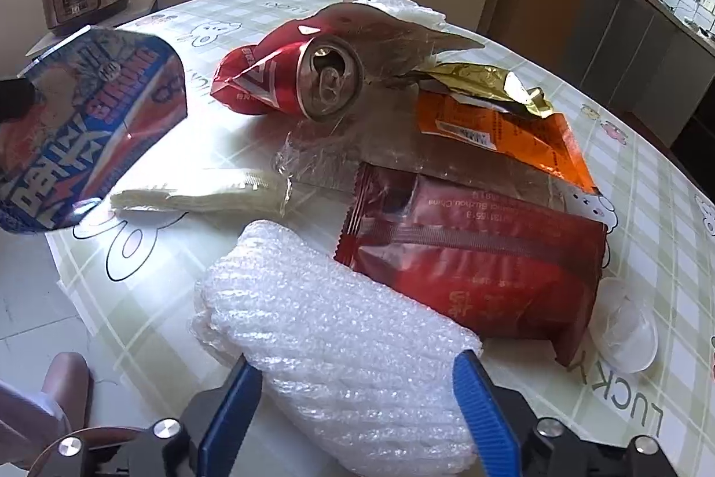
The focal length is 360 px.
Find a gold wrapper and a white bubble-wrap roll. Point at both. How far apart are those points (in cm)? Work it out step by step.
Gold wrapper: pixel (480, 80), depth ≈ 21.4 cm
White bubble-wrap roll: pixel (341, 350), depth ≈ 11.1 cm
Difference across the image ≈ 18.1 cm
Depth difference = 21.4 − 11.1 = 10.3 cm
Distance = √(difference across the image² + depth difference²) = √(18.1² + 10.3²) = 20.8 cm
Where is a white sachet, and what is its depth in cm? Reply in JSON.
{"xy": [202, 196], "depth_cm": 18.7}
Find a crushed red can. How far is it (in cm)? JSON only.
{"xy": [312, 77], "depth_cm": 17.6}
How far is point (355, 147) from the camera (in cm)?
20.1
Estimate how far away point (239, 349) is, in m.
0.115
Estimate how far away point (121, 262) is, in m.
0.170
